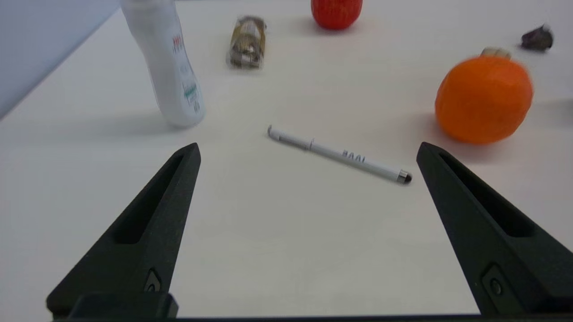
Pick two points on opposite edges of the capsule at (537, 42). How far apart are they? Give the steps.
Real size ≈ 3.4 cm
Edges: (531, 30), (542, 52)
Apparent size = √((542 - 531)² + (52 - 30)²) = 25 px
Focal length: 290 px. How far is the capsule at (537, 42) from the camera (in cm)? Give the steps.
Depth = focal length · real size / apparent size = 290 · 3.4 / 25 = 39.4 cm
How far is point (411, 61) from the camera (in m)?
0.378
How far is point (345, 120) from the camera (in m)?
0.298
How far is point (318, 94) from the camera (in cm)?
33.1
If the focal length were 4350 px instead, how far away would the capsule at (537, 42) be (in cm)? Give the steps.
Depth = focal length · real size / apparent size = 4350 · 3.4 / 25 = 591.6 cm
